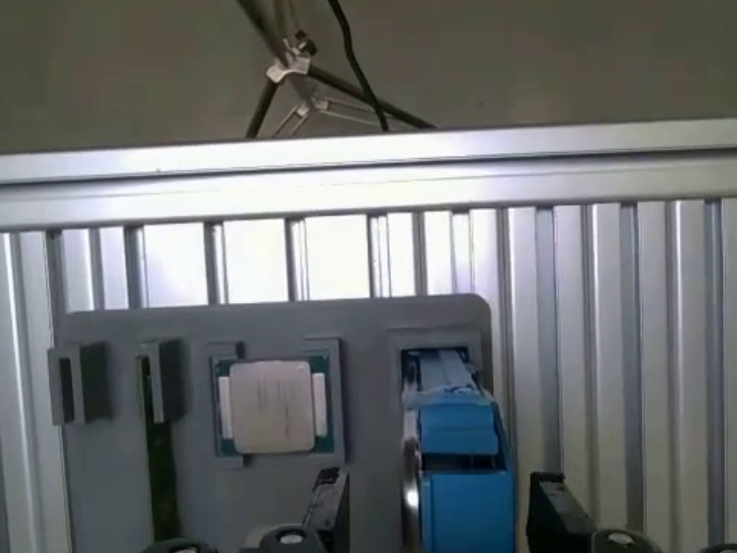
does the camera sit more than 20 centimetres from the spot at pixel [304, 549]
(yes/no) No
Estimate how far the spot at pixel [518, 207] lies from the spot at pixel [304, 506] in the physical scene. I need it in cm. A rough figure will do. Approximately 18 centimetres
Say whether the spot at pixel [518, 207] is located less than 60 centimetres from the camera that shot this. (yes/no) Yes
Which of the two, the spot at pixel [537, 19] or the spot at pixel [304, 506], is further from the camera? The spot at pixel [537, 19]
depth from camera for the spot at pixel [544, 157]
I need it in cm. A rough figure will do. Approximately 30 centimetres
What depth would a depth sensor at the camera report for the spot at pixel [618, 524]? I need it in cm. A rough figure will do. Approximately 29 centimetres
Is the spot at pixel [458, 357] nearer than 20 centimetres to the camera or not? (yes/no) No
